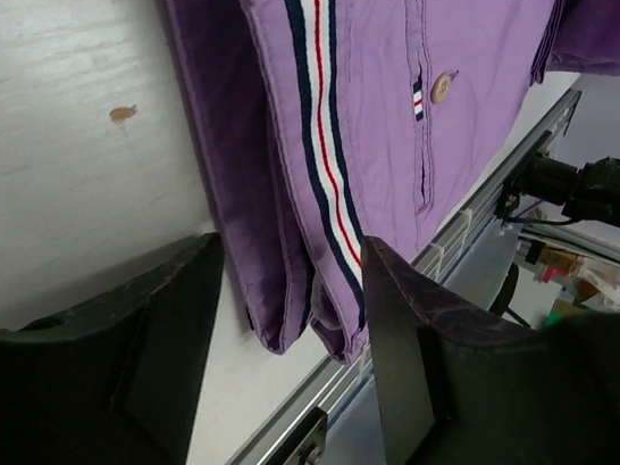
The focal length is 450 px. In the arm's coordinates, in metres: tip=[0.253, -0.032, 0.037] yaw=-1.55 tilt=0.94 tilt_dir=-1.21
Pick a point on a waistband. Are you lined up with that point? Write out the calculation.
Waistband: pixel (315, 147)
Where the gripper would land if lowered vertically: (247, 223)
Offset right in the image ~ 0.014 m
Offset up in the image ~ 0.032 m
Image right, in the arm's axes = (cos(yaw), sin(yaw)) = (cos(-1.55), sin(-1.55)) = (0.021, -1.000)
Image up, in the arm's axes = (-sin(yaw), cos(yaw)) = (1.000, 0.021)
Move = offset right * image right + offset up * image up = 0.014 * (0.021, -1.000) + 0.032 * (1.000, 0.021) = (0.032, -0.013) m
Goal = tip + move = (0.253, -0.032) + (0.032, -0.013) = (0.285, -0.045) m
Distance to move = sqrt(0.032**2 + (-0.013)**2) = 0.035 m
Lined up (within 0.02 m)? 0.035 >= 0.02, so no
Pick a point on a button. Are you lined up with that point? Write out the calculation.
Button: pixel (441, 88)
Where the gripper would land if lowered vertically: (247, 223)
Offset right in the image ~ 0.126 m
Offset up in the image ~ 0.014 m
Image right, in the arm's axes = (cos(yaw), sin(yaw)) = (cos(-1.55), sin(-1.55)) = (0.021, -1.000)
Image up, in the arm's axes = (-sin(yaw), cos(yaw)) = (1.000, 0.021)
Move = offset right * image right + offset up * image up = 0.126 * (0.021, -1.000) + 0.014 * (1.000, 0.021) = (0.017, -0.126) m
Goal = tip + move = (0.253, -0.032) + (0.017, -0.126) = (0.270, -0.158) m
Distance to move = sqrt(0.017**2 + (-0.126)**2) = 0.127 m
Lined up (within 0.02 m)? 0.127 >= 0.02, so no
